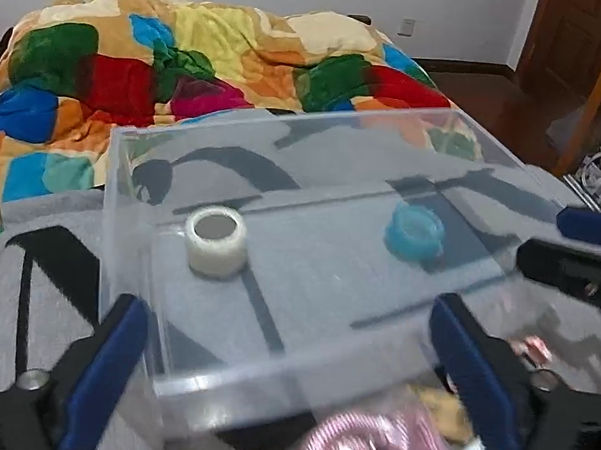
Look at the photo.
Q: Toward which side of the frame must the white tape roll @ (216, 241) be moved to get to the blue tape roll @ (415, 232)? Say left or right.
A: right
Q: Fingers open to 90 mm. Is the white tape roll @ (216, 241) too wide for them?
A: no
